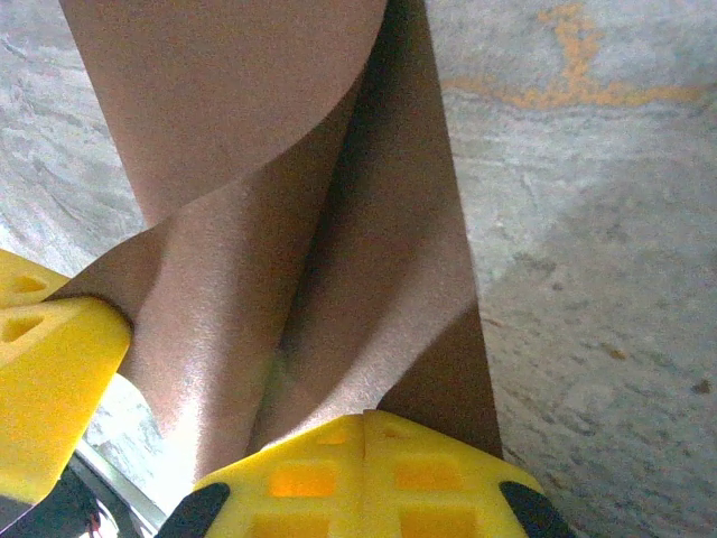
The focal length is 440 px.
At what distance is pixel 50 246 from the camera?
206 mm

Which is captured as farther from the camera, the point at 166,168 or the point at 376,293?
the point at 166,168

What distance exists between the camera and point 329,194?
0.254 feet

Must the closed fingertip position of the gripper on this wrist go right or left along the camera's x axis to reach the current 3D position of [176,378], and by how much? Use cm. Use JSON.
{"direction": "left", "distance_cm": 4.5}

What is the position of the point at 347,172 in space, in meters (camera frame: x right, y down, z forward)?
(-0.002, -0.016, 0.073)

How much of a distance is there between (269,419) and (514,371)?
0.246 feet

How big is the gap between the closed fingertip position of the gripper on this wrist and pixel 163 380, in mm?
51

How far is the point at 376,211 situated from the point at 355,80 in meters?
0.020

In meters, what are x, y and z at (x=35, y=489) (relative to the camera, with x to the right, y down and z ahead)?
(-0.064, 0.043, 0.085)

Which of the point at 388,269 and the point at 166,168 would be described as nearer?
the point at 388,269

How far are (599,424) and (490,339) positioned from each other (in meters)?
0.019

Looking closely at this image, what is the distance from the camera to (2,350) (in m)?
0.078

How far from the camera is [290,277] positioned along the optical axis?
0.087m

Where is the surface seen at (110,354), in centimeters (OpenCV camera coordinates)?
(-5.4, 1.8, 9.4)

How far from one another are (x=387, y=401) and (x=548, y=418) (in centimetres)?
3.2

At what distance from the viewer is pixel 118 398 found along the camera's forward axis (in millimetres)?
226

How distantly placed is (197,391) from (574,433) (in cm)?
8.1

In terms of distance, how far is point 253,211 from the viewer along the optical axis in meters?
0.075

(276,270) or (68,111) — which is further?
(68,111)

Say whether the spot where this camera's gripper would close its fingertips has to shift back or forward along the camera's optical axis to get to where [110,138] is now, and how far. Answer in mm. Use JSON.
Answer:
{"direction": "forward", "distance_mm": 32}

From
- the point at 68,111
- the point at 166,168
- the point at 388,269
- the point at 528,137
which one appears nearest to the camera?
the point at 528,137

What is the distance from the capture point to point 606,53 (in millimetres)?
45

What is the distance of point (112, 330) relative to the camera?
0.304 feet

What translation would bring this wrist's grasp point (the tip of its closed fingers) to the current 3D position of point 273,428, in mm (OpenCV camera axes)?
(-24, 8, 25)

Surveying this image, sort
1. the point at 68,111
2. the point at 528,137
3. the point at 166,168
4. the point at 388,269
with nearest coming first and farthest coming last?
the point at 528,137 → the point at 388,269 → the point at 166,168 → the point at 68,111

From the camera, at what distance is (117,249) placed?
3.36 inches

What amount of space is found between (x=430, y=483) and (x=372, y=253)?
0.130ft
